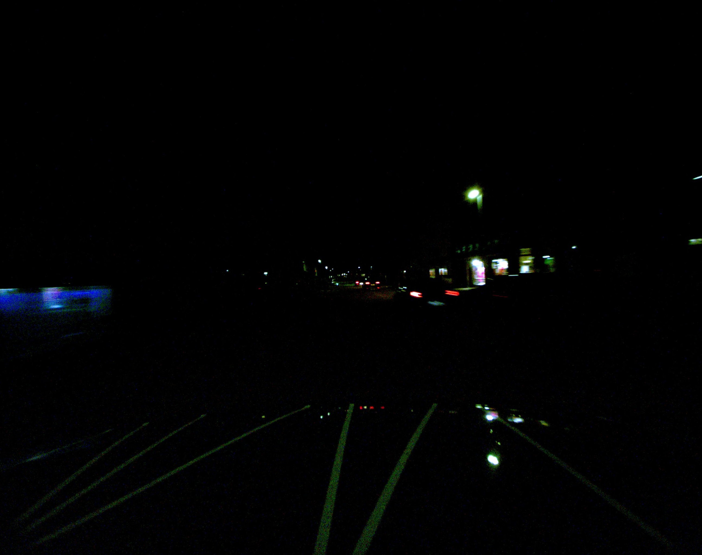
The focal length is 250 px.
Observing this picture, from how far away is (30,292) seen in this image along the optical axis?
4571mm

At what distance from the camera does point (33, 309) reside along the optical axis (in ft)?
16.5

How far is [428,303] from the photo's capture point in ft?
25.9

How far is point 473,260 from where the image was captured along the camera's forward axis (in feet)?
76.3

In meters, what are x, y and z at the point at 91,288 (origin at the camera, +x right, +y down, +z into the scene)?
(-6.01, 0.19, 5.69)

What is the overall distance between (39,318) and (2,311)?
546 millimetres

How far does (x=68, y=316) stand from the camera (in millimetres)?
5721

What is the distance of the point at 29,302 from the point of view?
5024mm

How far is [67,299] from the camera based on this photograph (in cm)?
568

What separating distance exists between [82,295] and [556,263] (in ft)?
72.1

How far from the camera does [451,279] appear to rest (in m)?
31.9

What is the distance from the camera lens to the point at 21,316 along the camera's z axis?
16.1ft

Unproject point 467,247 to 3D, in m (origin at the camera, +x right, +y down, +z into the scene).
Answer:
(11.29, -3.16, 24.13)

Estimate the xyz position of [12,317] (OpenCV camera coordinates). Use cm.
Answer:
(-655, 71, 474)
